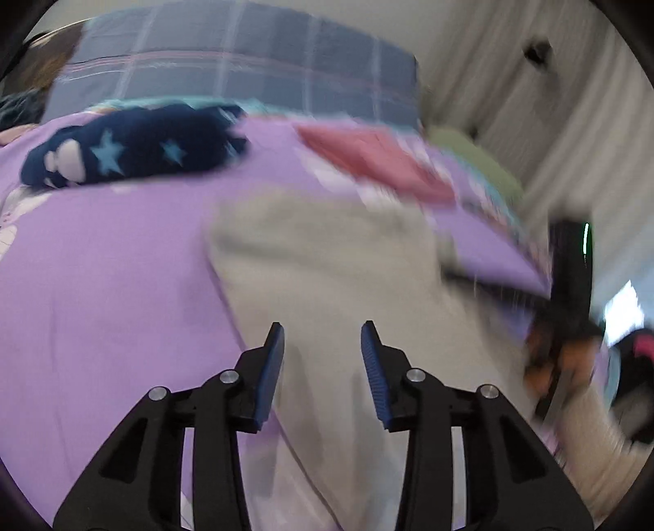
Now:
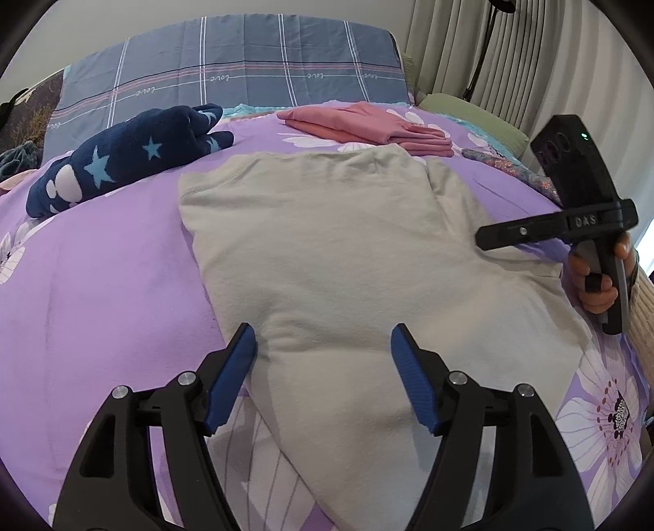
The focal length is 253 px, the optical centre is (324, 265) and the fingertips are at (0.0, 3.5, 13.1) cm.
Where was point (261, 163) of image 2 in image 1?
[291, 205]
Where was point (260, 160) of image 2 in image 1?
[290, 202]
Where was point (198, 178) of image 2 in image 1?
[225, 208]
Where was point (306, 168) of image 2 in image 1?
[332, 218]
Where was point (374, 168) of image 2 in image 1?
[393, 228]
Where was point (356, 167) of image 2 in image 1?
[378, 226]
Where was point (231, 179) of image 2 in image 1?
[260, 219]
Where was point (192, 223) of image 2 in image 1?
[219, 262]
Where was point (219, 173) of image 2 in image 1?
[248, 209]
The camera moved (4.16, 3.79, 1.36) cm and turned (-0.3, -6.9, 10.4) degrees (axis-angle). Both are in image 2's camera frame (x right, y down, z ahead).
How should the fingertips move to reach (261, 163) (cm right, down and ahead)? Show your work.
Same point in image 1: (291, 205)
Lens distortion: too large to triangulate
Depth ≈ 19.7 cm
Right of the camera ≈ -5.3 cm
Down from the camera ≈ -8.7 cm
From the fingertips = (right, down, depth) - fingertips = (-5.3, -8.7, 19.7) - (0.0, 3.5, 13.1) = (-5.3, -12.2, 6.6) cm
Would the fingertips close on that exact spot? no
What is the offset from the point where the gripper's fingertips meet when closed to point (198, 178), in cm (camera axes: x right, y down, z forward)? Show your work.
Same point in image 1: (225, 208)
Lens distortion: too large to triangulate
Depth ≈ 17.4 cm
Right of the camera ≈ -10.0 cm
Down from the camera ≈ -7.0 cm
From the fingertips = (right, down, depth) - fingertips = (-10.0, -7.0, 17.4) - (0.0, 3.5, 13.1) = (-10.0, -10.5, 4.3) cm
Would the fingertips close on that exact spot? no
